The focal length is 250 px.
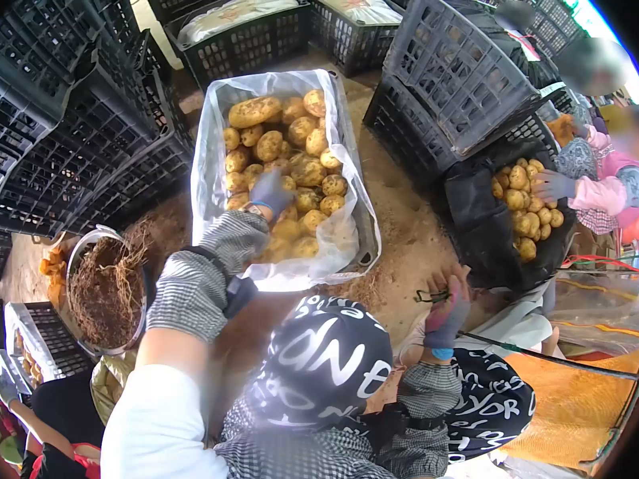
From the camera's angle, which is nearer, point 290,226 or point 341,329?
point 341,329

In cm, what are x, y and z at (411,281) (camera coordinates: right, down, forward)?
(30.2, 13.5, 75.9)

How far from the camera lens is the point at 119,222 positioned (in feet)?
2.223

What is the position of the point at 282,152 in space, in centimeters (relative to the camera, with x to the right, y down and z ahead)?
(-10.1, -24.2, 65.3)

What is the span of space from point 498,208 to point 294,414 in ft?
2.078

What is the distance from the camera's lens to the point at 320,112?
1.869ft

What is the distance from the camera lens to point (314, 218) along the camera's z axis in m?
0.520

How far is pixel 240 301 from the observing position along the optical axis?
346 mm

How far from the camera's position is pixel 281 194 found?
502 mm

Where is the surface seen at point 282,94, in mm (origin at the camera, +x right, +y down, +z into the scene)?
(-96, -402, 589)

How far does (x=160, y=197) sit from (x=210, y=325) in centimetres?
64.8

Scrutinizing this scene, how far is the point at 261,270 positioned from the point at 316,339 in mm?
243

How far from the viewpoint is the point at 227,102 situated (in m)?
0.562

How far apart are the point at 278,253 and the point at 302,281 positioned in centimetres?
10.6

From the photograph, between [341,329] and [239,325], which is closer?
[341,329]

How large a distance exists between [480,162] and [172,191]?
0.939m

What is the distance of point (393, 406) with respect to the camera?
33.9cm

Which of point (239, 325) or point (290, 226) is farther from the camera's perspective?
point (239, 325)

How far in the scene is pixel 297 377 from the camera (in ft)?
0.708

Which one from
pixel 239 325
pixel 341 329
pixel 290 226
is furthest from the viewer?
pixel 239 325

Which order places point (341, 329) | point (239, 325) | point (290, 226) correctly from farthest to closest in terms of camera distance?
point (239, 325) > point (290, 226) > point (341, 329)

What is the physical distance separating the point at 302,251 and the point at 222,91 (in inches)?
17.96

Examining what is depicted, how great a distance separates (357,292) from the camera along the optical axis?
74.2cm
